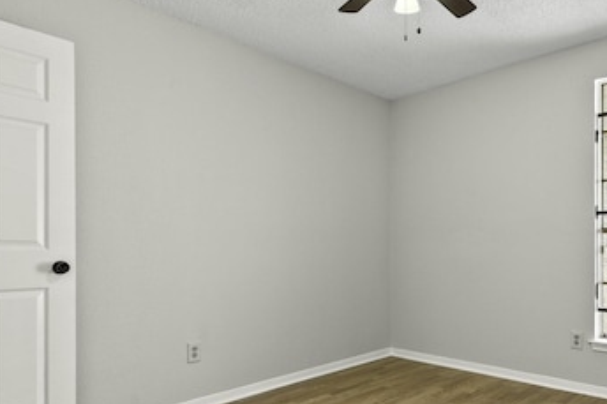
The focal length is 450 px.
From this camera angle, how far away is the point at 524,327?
11.1ft

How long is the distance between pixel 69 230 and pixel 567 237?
3337 millimetres

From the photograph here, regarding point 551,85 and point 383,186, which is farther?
point 383,186

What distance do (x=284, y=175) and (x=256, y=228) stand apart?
521mm

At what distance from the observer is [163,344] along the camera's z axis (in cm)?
316

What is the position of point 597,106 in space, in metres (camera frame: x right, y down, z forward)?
(2.25, -0.74, 3.15)

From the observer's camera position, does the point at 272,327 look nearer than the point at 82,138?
No

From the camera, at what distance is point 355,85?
4.47 meters

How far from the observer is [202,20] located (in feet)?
11.3

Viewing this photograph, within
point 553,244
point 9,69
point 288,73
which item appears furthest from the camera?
point 288,73

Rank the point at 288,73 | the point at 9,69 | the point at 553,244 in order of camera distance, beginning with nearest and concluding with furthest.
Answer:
the point at 9,69 → the point at 553,244 → the point at 288,73

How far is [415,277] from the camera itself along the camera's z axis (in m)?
4.36

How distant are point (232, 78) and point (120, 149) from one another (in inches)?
38.9

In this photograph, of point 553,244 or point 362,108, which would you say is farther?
point 362,108

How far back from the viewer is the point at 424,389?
10.9 ft

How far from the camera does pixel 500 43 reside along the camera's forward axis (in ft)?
11.0

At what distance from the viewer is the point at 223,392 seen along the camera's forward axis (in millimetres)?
3344

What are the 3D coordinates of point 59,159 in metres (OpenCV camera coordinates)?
(-1.27, -0.20, 2.84)

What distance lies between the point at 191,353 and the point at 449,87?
3201 millimetres

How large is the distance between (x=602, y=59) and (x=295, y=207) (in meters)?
2.67

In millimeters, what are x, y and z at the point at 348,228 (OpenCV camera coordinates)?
(465, 270, 4328)

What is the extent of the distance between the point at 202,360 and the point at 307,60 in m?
2.50

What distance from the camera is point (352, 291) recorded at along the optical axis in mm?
4273
